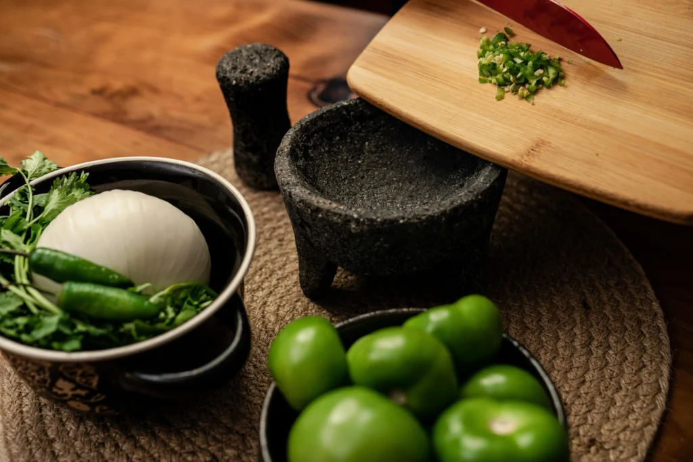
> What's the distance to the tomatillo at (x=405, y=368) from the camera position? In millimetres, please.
approx. 499 mm
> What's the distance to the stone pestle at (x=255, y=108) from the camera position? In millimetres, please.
approx. 750 mm
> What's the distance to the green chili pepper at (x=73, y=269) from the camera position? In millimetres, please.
approx. 535 mm
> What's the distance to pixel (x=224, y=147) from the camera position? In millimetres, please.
approx. 837 mm
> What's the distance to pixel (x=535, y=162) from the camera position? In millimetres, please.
approx. 604 mm
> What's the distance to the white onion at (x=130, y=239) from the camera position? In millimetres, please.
approx. 558 mm
